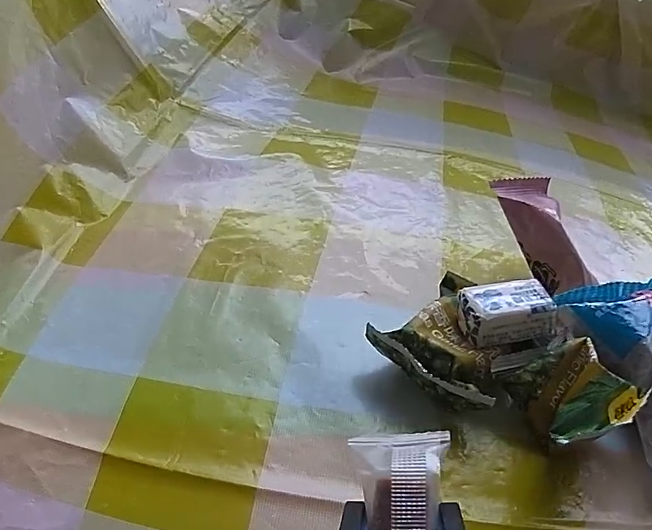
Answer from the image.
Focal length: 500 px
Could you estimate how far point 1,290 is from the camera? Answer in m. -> About 0.204 meters from the camera.
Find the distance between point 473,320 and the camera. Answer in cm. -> That's 16.6 centimeters.
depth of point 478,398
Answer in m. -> About 0.158 meters from the camera.
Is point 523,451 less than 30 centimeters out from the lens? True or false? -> true
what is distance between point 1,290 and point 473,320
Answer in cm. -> I get 21.1 centimeters.
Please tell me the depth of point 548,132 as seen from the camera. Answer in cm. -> 39.4 centimeters from the camera.
